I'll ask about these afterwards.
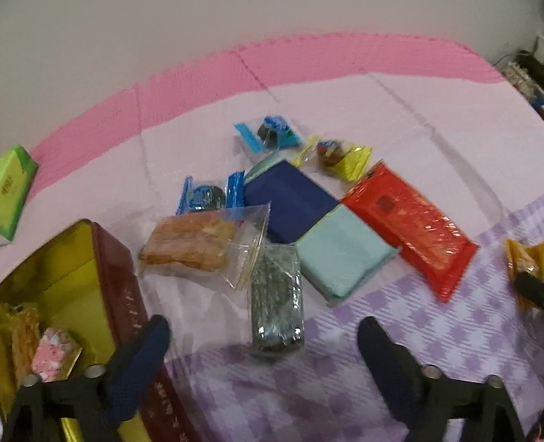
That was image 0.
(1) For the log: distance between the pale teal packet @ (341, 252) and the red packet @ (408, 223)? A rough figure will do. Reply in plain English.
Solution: Roughly 61mm in a straight line.
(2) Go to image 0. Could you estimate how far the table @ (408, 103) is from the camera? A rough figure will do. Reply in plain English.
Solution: Approximately 287mm.
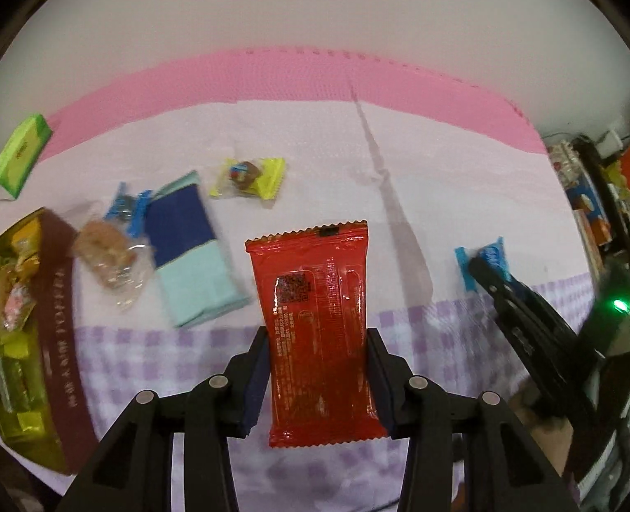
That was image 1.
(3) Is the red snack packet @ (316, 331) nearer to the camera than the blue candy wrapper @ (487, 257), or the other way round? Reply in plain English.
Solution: Going with the red snack packet.
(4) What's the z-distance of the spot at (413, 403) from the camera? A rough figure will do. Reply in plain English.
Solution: 66mm.
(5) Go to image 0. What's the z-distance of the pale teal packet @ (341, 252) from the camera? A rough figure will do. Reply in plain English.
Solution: That's 177mm.
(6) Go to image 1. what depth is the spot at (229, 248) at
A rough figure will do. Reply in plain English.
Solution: 215mm, roughly.
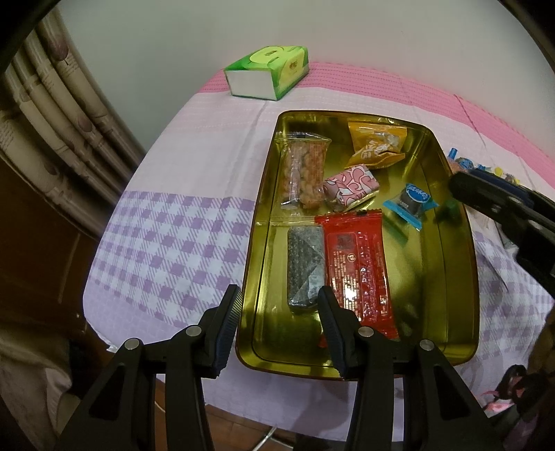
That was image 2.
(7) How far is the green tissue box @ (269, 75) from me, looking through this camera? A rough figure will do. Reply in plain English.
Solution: About 257mm.
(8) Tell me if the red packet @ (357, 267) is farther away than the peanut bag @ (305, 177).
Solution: No
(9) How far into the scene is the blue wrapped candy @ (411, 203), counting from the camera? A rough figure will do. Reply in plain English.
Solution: Roughly 172mm.
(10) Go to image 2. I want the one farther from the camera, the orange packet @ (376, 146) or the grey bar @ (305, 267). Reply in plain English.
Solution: The orange packet sits farther back.
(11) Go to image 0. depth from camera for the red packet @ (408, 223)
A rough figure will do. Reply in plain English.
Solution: 180mm.
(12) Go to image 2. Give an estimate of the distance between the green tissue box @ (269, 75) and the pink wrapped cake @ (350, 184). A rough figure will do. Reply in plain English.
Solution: The distance is about 224mm.
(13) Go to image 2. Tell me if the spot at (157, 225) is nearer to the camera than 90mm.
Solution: No
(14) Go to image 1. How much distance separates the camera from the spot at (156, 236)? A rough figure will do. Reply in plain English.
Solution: I'd estimate 196mm.
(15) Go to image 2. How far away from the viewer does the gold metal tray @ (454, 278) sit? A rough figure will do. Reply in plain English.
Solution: That's 140mm.
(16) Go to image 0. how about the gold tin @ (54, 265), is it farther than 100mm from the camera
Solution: Yes
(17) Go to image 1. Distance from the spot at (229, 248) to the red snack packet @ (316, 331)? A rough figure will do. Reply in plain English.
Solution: Roughly 141mm.
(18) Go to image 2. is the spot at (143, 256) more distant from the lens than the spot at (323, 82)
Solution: No
